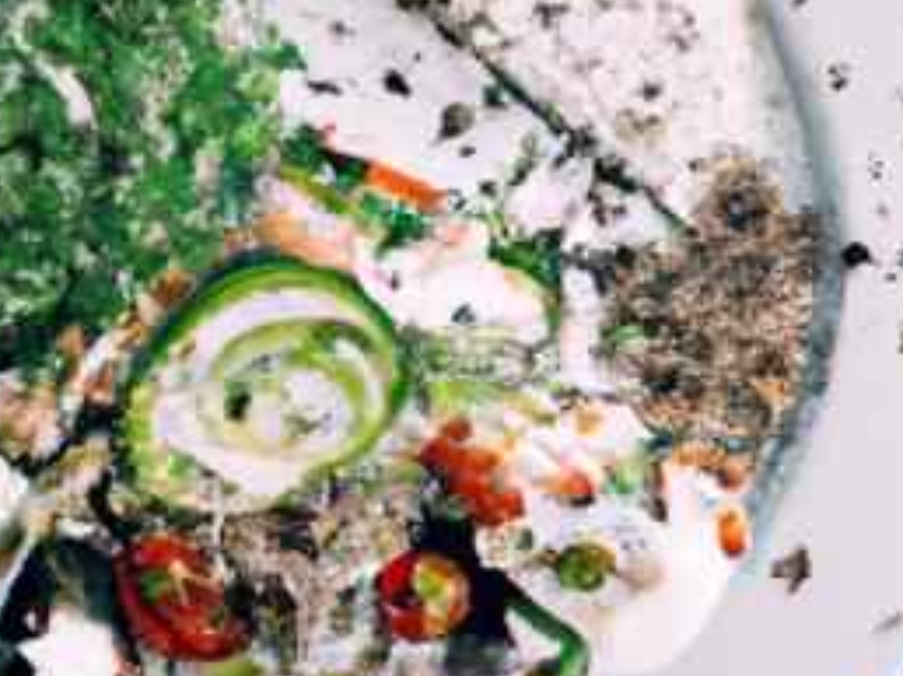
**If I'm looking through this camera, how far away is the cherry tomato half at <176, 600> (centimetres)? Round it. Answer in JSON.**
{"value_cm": 51}

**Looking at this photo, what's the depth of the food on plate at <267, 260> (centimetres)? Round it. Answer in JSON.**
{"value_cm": 51}

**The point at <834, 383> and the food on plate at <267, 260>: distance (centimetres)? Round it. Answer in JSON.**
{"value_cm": 11}

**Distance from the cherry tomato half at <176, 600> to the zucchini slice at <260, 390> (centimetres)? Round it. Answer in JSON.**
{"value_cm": 4}

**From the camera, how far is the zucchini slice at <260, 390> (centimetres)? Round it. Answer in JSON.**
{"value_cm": 51}

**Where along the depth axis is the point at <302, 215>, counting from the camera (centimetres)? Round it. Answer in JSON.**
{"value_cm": 51}

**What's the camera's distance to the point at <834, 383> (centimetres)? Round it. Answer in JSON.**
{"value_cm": 52}

